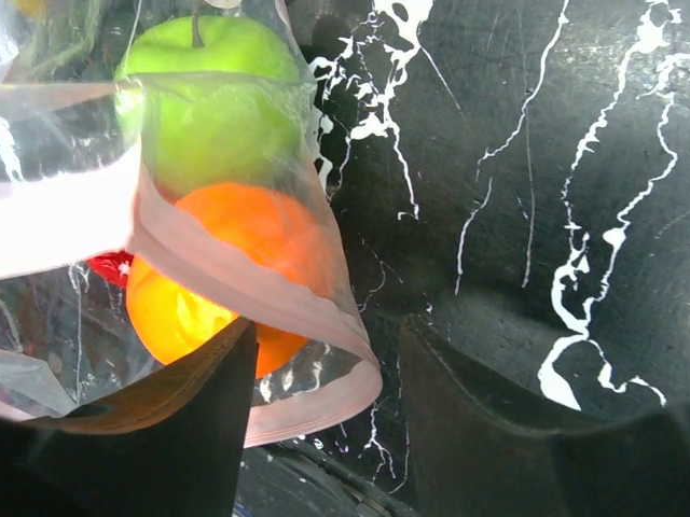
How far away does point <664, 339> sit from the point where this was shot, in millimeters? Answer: Depth: 178 mm.
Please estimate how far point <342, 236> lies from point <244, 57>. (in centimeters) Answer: It's about 9.6 cm.
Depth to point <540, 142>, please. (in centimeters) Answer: Estimated at 18.5 cm.
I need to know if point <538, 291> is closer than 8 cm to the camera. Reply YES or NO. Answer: NO
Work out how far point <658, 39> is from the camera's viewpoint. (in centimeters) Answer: Somewhere near 16.0 cm.
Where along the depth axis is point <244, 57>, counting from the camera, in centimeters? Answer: Roughly 18.4 cm.
